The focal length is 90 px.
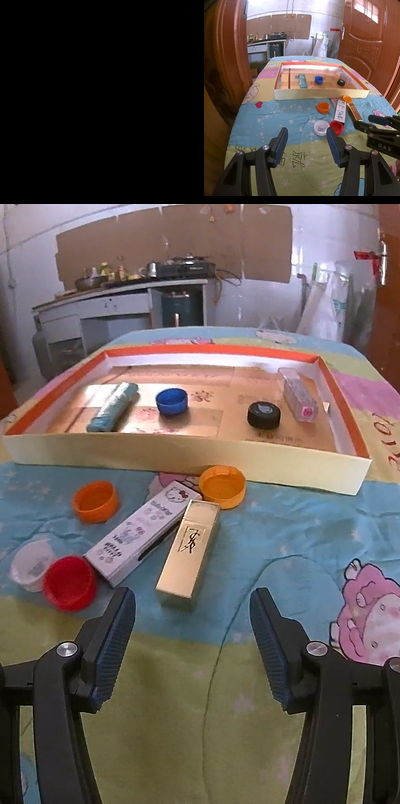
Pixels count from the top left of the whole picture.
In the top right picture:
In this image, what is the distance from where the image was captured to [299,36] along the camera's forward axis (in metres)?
1.792

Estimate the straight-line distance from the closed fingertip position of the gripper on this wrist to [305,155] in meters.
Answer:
0.049

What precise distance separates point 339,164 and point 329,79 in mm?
314

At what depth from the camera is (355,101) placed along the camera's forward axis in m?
0.247

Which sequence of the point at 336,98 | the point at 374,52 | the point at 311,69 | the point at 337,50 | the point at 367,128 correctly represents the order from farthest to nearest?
the point at 337,50, the point at 374,52, the point at 311,69, the point at 336,98, the point at 367,128

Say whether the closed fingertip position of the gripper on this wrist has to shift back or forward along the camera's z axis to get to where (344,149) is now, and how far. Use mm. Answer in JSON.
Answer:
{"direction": "back", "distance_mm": 59}

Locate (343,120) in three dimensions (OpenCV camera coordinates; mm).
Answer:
(88, 48, 181)

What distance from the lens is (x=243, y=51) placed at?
219 millimetres

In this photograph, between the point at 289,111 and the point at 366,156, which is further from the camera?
the point at 289,111

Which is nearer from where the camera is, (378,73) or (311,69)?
(311,69)

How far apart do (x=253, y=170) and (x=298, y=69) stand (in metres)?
0.398

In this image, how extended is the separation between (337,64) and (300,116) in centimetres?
51.6

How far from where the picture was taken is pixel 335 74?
382 millimetres

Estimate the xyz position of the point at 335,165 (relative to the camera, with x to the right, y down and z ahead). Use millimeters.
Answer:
(54, 110, 116)

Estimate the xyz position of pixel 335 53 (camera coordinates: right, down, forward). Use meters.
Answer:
(0.611, -0.842, 1.500)

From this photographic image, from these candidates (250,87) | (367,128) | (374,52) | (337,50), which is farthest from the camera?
(337,50)

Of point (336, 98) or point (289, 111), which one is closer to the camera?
point (289, 111)

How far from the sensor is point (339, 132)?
16.0cm

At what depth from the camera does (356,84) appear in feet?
1.045

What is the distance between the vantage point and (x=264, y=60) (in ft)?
5.845

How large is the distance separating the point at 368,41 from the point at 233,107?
0.973m

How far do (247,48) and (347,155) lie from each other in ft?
1.183

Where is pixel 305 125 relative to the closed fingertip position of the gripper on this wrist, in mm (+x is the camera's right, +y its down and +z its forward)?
(-3, 10, 53)

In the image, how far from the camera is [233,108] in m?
0.188

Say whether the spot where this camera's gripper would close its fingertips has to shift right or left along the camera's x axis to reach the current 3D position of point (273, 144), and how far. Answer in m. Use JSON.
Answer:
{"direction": "left", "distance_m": 0.037}

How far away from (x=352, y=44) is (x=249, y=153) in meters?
1.100

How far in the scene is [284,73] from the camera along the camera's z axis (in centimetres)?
35.3
